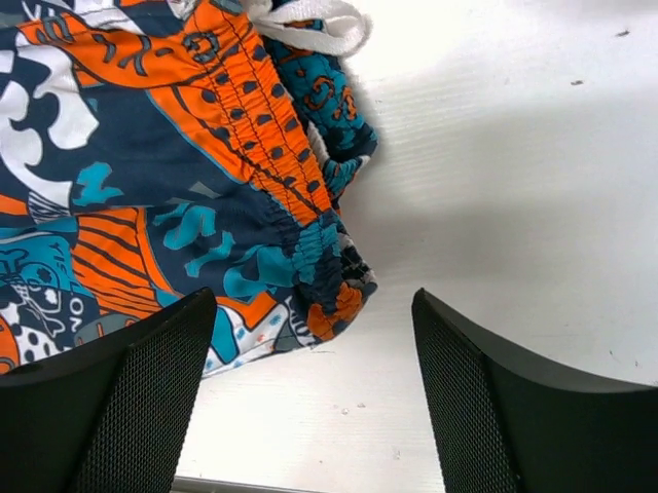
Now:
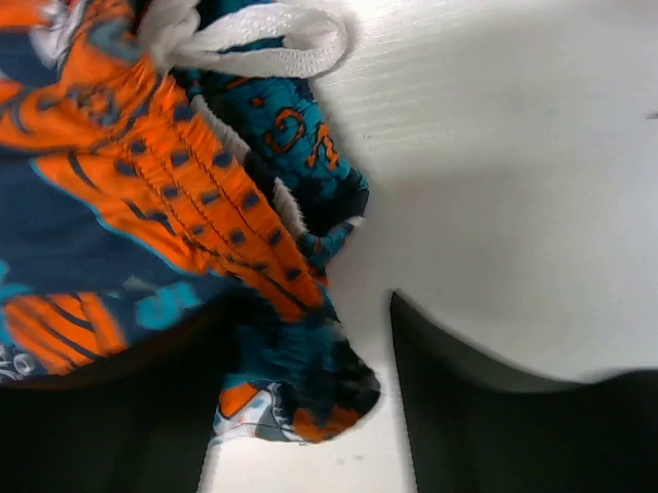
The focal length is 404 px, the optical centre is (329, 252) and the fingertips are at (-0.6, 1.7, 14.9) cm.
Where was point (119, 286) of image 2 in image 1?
[187, 189]
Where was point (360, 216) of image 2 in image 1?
[369, 156]
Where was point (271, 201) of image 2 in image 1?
[306, 132]
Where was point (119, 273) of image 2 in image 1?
[189, 179]
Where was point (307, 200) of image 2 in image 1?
[332, 146]
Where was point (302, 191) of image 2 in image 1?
[328, 139]
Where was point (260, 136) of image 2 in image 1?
[300, 98]
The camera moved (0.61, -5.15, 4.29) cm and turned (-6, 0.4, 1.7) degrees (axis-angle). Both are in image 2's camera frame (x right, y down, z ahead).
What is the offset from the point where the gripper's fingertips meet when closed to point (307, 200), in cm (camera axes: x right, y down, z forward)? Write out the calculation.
Same point in image 1: (332, 146)
Lens distortion: small
Without the rotation = (332, 146) rotated by (6, -0.4, -1.7) degrees = (325, 99)
Parallax in y = 99 - 200 = -101 px
Pixels from centre = 99 - 252 = -153 px
Depth = (focal length * move down - pixels from centre * move ahead) / parallax = (404 * (-5.15) - (-153) * 4.29) / (-101) = (-2080.6 - (-656.37)) / (-101) = -1424.23 / (-101) = 14.1 cm
Right of the camera = (x - centre x) * depth / focal length = (307 - 329) * 14.1 / 404 = -0.8 cm
Down from the camera = (y - centre y) * depth / focal length = (200 - 252) * 14.1 / 404 = -1.8 cm
Offset = (right, down, depth) - fingertips = (-0.8, -1.8, 14.1) - (-0.6, 1.7, 14.9) = (-0.2, -3.5, -0.8) cm
Between the fingers? no
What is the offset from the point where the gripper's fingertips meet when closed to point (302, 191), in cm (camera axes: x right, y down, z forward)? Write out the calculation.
Same point in image 1: (328, 139)
Lens distortion: small
Without the rotation = (328, 139) rotated by (6, -0.4, -1.7) degrees = (321, 92)
Parallax in y = 92 - 191 = -99 px
Pixels from centre = 92 - 252 = -160 px
Depth = (focal length * move down - pixels from centre * move ahead) / parallax = (404 * (-5.15) - (-160) * 4.29) / (-99) = (-2080.6 - (-686.4)) / (-99) = -1394.2 / (-99) = 14.1 cm
Right of the camera = (x - centre x) * depth / focal length = (302 - 329) * 14.1 / 404 = -0.9 cm
Down from the camera = (y - centre y) * depth / focal length = (191 - 252) * 14.1 / 404 = -2.1 cm
Offset = (right, down, depth) - fingertips = (-0.9, -2.1, 14.1) - (-0.6, 1.7, 14.9) = (-0.3, -3.8, -0.8) cm
Between the fingers? no
